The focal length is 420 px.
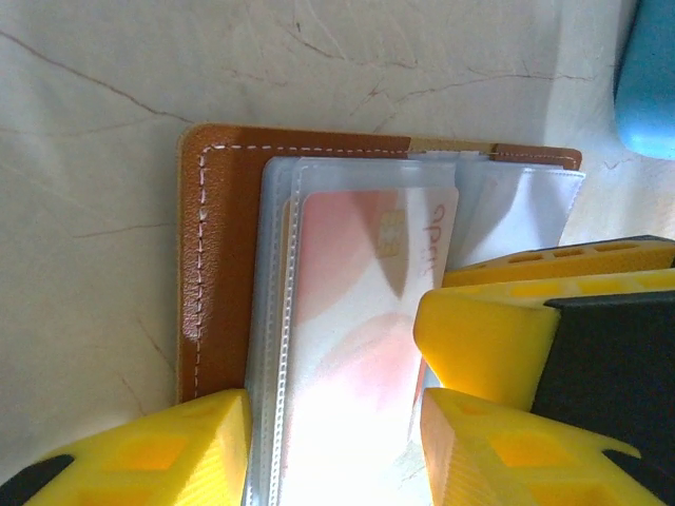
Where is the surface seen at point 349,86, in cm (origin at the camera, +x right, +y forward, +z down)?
(0.4, 9.3, -3.8)

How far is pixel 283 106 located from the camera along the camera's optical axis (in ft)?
0.274

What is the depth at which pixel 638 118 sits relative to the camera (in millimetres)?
189

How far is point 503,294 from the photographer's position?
0.091 m

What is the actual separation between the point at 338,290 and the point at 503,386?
0.130ft

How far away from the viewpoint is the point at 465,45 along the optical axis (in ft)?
0.379

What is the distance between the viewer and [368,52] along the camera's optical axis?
9.4 cm

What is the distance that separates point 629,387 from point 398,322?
0.176ft

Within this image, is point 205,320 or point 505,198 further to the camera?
point 505,198

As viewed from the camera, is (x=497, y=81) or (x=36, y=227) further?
(x=497, y=81)

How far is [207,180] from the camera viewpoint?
2.94 inches

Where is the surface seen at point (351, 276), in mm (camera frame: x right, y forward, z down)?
(5, 95, 5)

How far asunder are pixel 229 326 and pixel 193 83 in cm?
4.7

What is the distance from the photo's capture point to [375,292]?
103 millimetres

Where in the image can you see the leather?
(211, 264)

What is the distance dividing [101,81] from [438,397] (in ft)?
0.266

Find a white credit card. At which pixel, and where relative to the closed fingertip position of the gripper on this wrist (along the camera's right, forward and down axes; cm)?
[359, 285], offset (0.6, 0.5, -2.8)

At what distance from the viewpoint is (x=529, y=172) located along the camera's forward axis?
143 mm

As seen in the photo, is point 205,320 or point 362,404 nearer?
point 205,320
